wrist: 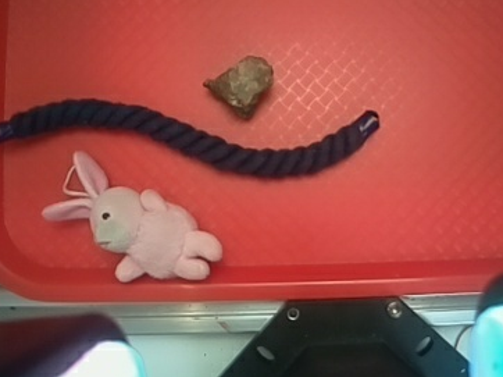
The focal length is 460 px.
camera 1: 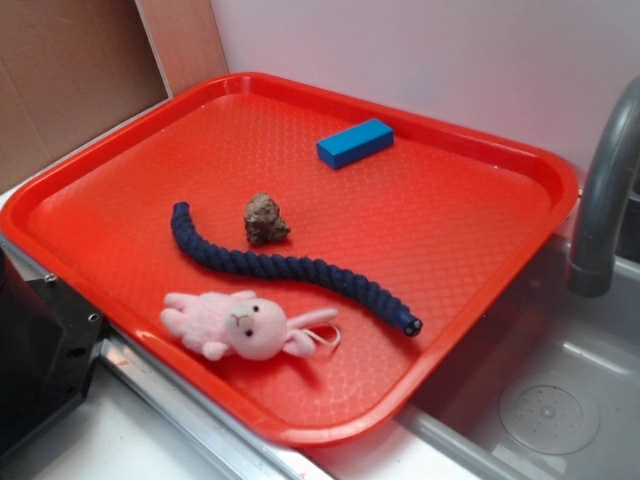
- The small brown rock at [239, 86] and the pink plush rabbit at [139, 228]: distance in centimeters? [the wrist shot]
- ~10.1 cm
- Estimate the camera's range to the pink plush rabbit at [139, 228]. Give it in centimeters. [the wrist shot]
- ~26.5 cm
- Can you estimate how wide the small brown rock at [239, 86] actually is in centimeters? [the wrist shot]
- ~3.6 cm
